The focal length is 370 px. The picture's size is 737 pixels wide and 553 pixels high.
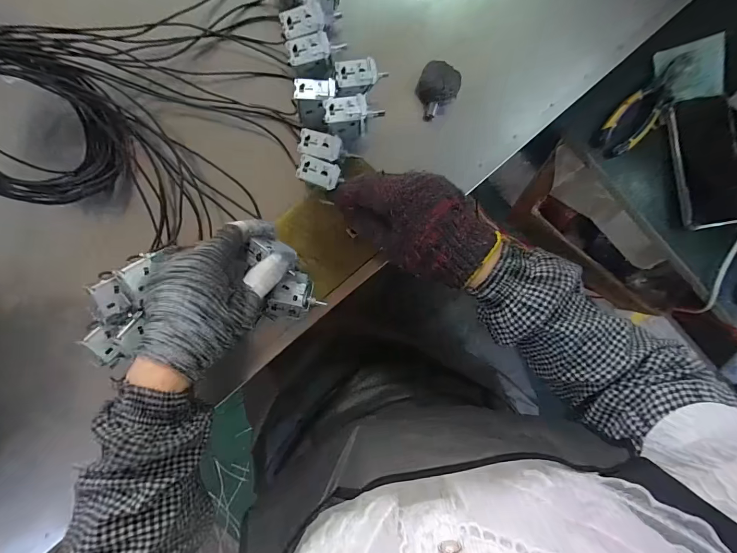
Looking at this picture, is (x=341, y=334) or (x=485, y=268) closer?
(x=485, y=268)

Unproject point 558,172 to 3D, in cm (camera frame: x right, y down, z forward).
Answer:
(28.3, -15.6, 55.7)

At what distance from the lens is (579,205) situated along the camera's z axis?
59.0cm

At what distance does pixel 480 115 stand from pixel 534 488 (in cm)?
38.1

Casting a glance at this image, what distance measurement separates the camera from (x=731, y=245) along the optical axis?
49.2 centimetres

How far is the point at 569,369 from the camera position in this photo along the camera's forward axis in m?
0.31

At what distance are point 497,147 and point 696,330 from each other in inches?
21.00

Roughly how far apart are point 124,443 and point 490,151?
1.418 feet

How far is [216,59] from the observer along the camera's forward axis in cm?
39.7

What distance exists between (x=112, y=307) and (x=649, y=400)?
45.6cm

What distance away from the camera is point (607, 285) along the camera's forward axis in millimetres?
595

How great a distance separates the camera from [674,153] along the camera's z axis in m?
0.48

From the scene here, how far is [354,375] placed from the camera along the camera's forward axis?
0.48m

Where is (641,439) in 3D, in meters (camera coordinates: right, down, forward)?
(0.198, 0.118, 0.271)

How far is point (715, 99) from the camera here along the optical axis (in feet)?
1.66

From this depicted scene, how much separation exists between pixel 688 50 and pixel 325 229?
0.52 meters

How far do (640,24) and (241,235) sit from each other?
20.10 inches

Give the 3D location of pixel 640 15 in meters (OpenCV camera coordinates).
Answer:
(0.318, -0.304, 0.435)

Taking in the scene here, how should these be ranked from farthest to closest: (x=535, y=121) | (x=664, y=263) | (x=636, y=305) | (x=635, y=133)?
(x=636, y=305) → (x=664, y=263) → (x=635, y=133) → (x=535, y=121)

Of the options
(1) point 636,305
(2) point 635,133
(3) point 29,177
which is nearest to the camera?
(3) point 29,177

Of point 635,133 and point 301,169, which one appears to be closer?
point 301,169

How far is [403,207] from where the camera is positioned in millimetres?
303

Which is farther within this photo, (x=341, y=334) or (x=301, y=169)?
(x=341, y=334)
